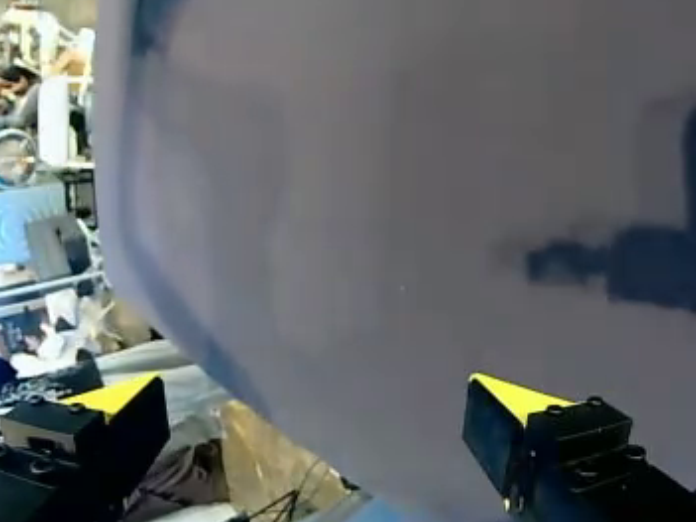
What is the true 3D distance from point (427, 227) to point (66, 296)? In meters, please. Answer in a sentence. As the crow flies, point (427, 227) to point (66, 296) is 4.548 m.
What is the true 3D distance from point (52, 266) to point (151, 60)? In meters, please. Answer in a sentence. As the crow flies, point (52, 266) to point (151, 60) is 2.504 m.
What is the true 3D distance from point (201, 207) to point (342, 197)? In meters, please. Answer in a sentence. As the crow flies, point (201, 207) to point (342, 197) is 0.244 m.
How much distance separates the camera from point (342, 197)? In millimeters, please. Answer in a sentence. Relative to the camera, point (342, 197) sits at a depth of 339 mm.
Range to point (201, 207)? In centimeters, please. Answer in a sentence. The range from the camera to point (201, 207) is 50.2 cm.
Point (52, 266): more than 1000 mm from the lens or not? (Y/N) Y
